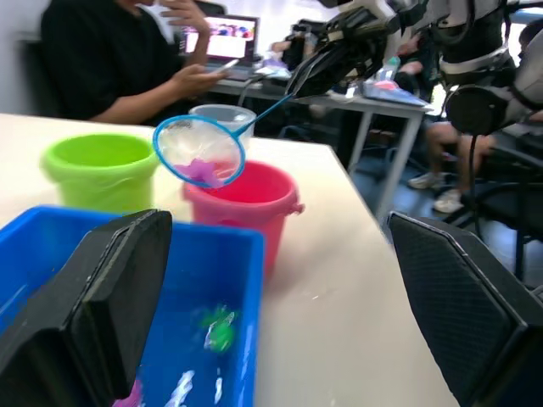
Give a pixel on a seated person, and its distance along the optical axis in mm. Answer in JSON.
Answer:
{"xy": [119, 60], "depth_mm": 895}

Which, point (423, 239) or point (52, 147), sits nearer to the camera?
point (423, 239)

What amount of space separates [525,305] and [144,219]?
3.15 inches

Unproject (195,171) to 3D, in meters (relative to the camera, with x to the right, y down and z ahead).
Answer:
(-0.060, -0.025, 0.280)

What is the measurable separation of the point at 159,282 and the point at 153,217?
1.8cm

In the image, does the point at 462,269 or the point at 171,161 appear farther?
the point at 171,161

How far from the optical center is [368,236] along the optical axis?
1.491ft

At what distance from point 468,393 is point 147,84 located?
1.044 meters

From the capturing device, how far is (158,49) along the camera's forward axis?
3.226ft

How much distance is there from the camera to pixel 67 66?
849 mm

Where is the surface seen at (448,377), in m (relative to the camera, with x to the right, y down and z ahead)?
(0.041, 0.040, 0.073)

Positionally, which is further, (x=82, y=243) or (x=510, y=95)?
(x=510, y=95)

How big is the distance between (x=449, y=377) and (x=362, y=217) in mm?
440

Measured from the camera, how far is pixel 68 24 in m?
0.827

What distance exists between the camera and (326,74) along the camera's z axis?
32.5 centimetres

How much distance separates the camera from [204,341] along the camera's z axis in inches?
10.20

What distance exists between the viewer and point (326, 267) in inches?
15.12

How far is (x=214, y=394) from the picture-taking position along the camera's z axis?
226mm

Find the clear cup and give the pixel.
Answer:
(212,112)
